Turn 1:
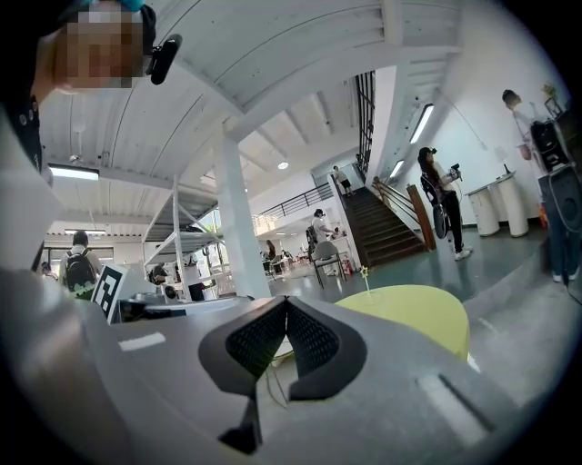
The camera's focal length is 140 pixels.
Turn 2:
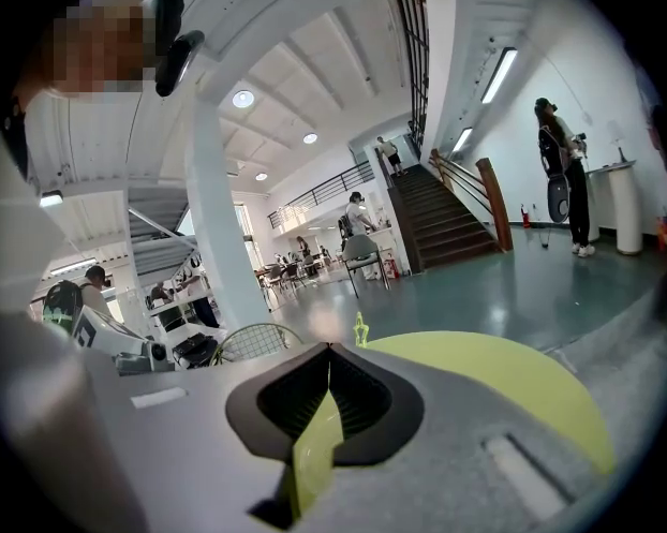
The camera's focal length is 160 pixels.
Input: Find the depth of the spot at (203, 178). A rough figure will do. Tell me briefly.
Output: The camera is 3 feet from the spot at (203, 178).
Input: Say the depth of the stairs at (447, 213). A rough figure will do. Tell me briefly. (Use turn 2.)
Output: Maybe 8 feet.
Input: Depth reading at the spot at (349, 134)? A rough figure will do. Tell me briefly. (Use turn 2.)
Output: About 18 feet from the camera.
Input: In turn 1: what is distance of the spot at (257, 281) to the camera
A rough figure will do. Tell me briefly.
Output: Roughly 4 feet from the viewpoint.
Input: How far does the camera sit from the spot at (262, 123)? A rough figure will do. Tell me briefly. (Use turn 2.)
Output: The camera is 14 feet from the spot at (262, 123).
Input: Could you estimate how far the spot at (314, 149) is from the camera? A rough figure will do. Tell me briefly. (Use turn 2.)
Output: I'd estimate 20 feet.
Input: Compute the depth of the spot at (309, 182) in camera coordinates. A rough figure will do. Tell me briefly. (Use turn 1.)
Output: Somewhere near 23 feet.
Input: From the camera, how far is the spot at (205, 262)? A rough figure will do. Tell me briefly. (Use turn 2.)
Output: The depth is 3 feet.
